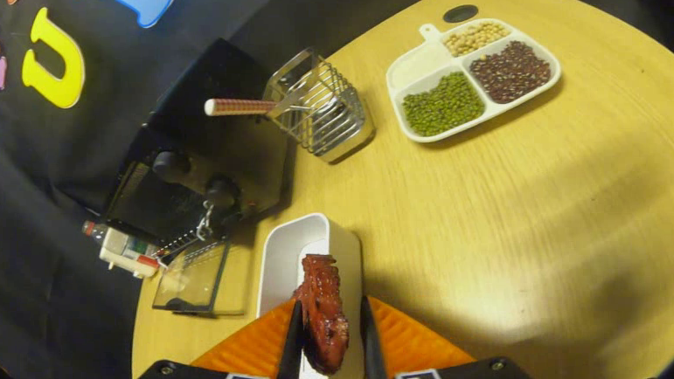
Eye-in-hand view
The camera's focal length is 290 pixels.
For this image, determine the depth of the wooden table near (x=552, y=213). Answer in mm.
approximately 131mm

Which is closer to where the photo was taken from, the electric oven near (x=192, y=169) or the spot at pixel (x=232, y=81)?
the electric oven near (x=192, y=169)

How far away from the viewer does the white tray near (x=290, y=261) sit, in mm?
approximately 238mm

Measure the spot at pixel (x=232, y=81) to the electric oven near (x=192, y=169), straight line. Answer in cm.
approximately 15.3cm

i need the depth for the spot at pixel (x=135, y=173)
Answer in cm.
approximately 26.8cm

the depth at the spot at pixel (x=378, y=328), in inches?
approximately 4.3in

